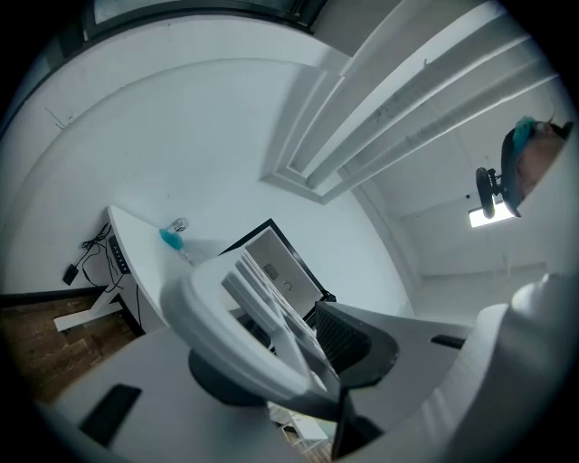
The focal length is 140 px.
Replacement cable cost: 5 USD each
Depth reading at the point at (276, 262) in cm? Reply in plain English. Somewhere near 70 cm.
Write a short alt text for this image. A tilted fisheye view of a white-walled room with pale desks, a screen and a white gripper in front.
Would the surface at (379, 184) be more than 270 cm from the camera in this shot? Return a boolean. False
which one closer to camera, the surface at (377, 119) or the surface at (384, 282)? Reply in plain English. It's the surface at (377, 119).
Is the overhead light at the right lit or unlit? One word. Lit
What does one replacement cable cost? 5 USD
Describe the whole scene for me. This is a tilted wide-angle view of a white-walled room with light-coloured desks and a dark-framed screen. A white gripper-like structure fills much of the foreground, and black cables hang by the desk on the left above a brown wood-look floor. Part of a person's head shows at the right edge.
